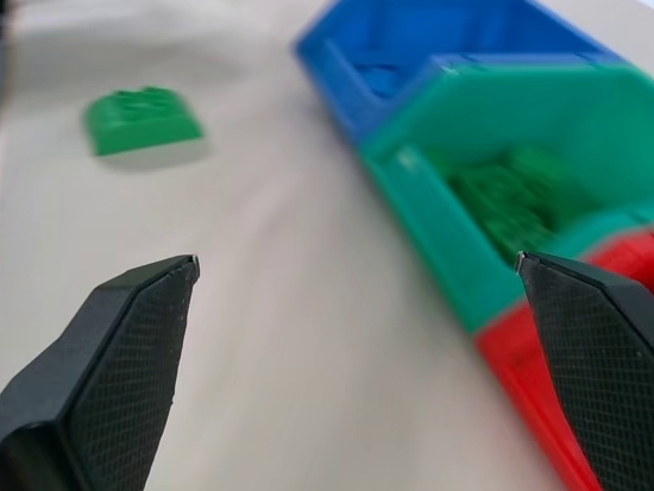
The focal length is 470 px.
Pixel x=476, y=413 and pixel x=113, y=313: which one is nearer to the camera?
pixel x=113, y=313
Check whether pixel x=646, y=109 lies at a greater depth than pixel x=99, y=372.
yes
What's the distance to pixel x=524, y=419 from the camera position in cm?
18.6 cm
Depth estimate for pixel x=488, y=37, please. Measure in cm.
36.3 cm
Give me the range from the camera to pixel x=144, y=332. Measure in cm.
7.5 cm
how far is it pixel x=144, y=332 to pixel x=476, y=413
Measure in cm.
15.9 cm
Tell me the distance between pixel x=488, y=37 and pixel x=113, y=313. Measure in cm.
37.7 cm
